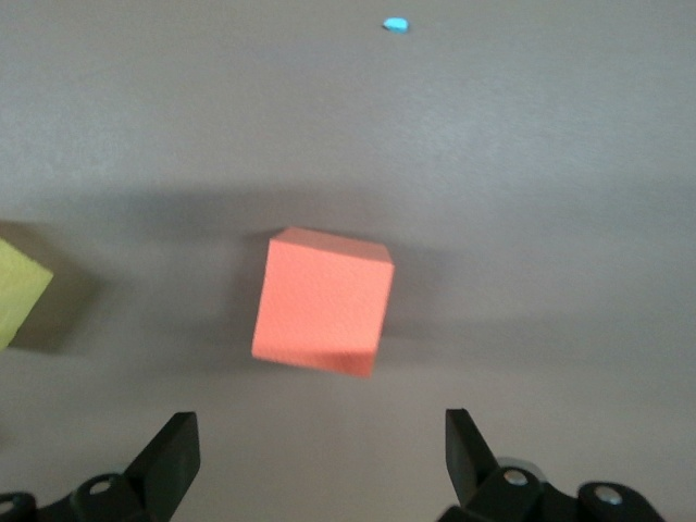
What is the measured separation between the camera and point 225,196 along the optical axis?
0.246m

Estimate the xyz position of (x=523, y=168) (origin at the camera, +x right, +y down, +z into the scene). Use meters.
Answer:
(0.100, -0.055, 0.242)

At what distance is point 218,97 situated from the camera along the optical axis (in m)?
0.235

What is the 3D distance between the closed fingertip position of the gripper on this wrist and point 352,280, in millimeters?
60

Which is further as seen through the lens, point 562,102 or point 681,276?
point 681,276

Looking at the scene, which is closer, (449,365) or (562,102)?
(562,102)

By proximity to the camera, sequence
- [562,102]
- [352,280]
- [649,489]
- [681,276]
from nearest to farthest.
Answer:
[352,280], [562,102], [681,276], [649,489]

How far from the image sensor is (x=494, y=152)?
0.241 m

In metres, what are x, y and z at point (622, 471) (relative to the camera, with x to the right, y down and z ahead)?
(0.186, 0.142, 0.284)

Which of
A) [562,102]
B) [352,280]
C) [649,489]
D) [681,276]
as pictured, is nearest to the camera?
[352,280]

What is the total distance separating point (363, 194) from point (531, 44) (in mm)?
123

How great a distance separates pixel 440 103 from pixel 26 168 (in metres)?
0.242

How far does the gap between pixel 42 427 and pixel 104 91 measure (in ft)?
0.728

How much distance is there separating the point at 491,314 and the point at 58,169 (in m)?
0.273

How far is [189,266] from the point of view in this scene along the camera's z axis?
0.255 m

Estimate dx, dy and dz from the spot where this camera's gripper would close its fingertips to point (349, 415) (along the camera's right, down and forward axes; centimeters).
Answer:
(1.0, 4.1, 11.2)

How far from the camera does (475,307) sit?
0.854ft

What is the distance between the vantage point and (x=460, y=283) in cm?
25.7

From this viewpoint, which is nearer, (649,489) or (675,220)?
(675,220)

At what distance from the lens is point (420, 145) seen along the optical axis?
0.240m

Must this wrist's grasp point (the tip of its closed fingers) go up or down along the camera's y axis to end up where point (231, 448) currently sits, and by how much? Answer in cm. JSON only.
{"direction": "down", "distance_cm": 6.5}

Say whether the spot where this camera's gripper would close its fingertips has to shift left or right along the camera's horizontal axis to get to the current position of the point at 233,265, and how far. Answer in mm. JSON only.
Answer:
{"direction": "left", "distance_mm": 60}

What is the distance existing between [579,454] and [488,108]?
23.4 cm

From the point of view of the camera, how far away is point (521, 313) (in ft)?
0.856

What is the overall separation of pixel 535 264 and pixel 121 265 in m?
0.252

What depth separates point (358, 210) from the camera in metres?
0.248

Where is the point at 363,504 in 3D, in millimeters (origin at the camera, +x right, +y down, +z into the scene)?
(9, 168, 290)
